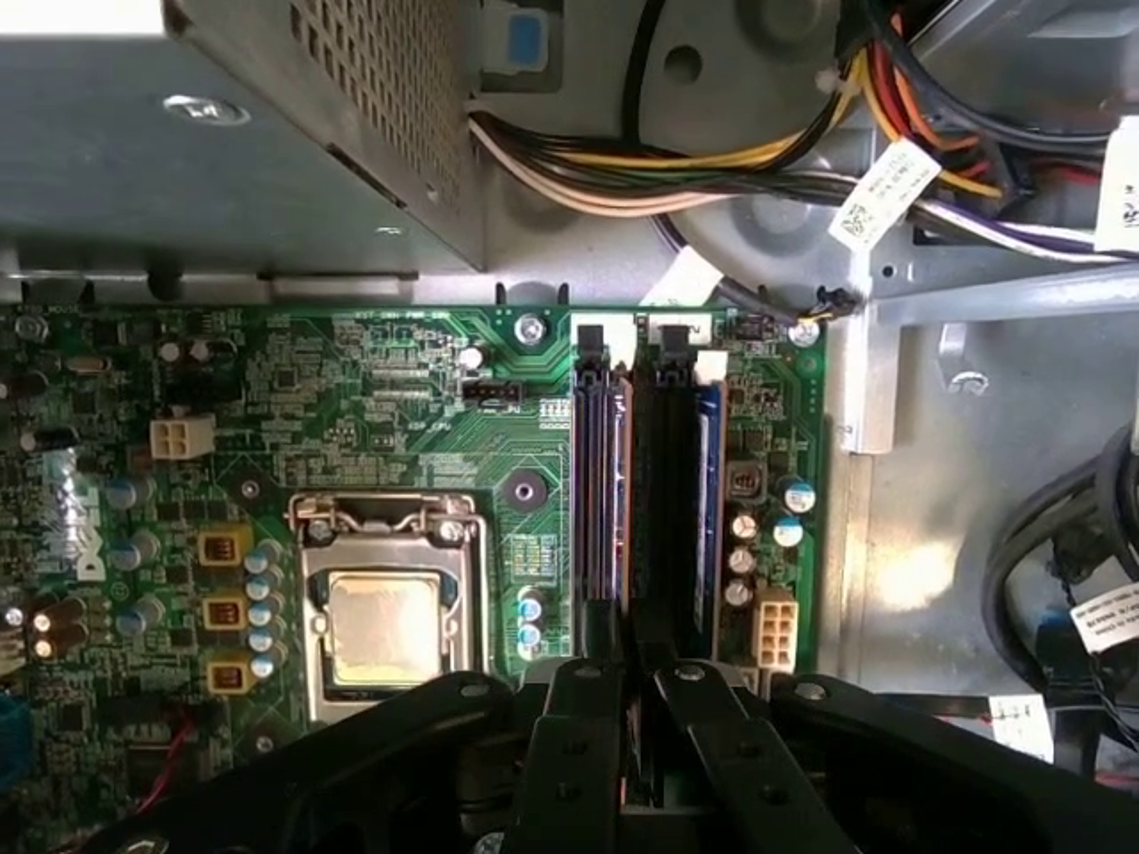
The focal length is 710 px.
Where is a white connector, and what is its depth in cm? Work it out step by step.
Pixel: (775, 623)
Edge pixels: (754, 629), (797, 631)
Span in pixels = √((797 - 754)² + (631 - 629)²) = 43 px
Physical span ≈ 1.2 cm
Distance from the camera = focal length × physical span / span in pixels = 710 × 1.2 / 43 = 19.8 cm
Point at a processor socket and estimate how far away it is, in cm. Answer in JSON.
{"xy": [383, 623], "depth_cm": 19.1}
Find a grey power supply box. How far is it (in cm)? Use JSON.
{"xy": [216, 125], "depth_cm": 6.0}
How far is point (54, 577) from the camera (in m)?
0.194
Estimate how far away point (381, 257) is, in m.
0.156
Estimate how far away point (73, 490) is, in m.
0.191
